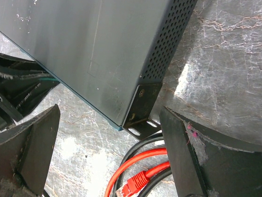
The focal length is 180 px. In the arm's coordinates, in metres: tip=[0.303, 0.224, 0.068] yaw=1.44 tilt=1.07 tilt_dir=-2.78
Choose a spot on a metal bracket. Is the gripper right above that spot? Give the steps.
Metal bracket: at (143, 113)
Where the gripper would land: (118, 109)
Error right in the picture ≈ 0.007 m
Error up in the picture ≈ -0.006 m
Picture right, in the arm's axes = (cos(yaw), sin(yaw)) = (cos(1.44), sin(1.44)) = (0.130, 0.991)
Picture up, in the arm's axes = (-sin(yaw), cos(yaw)) = (-0.991, 0.130)
Move = error right × picture right + error up × picture up = 0.007 × (0.130, 0.991) + (-0.006) × (-0.991, 0.130) = (0.007, 0.006) m
Goal = tip + move = (0.303, 0.224) + (0.007, 0.006) = (0.310, 0.230) m
Length of the move = √(0.007² + 0.006²) = 0.009 m
Lined up (within 0.02 m)? 0.009 < 0.02, so yes
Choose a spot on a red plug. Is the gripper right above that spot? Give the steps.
Red plug: at (137, 185)
Where the gripper would land: (118, 109)
Error right in the picture ≈ -0.001 m
Error up in the picture ≈ -0.079 m
Picture right, in the arm's axes = (cos(yaw), sin(yaw)) = (cos(1.44), sin(1.44)) = (0.130, 0.991)
Picture up, in the arm's axes = (-sin(yaw), cos(yaw)) = (-0.991, 0.130)
Move = error right × picture right + error up × picture up = -0.001 × (0.130, 0.991) + (-0.079) × (-0.991, 0.130) = (0.078, -0.011) m
Goal = tip + move = (0.303, 0.224) + (0.078, -0.011) = (0.381, 0.213) m
Length of the move = √(0.078² + (-0.011)²) = 0.079 m
Lined up (within 0.02 m)? 0.079 ≥ 0.02, so no
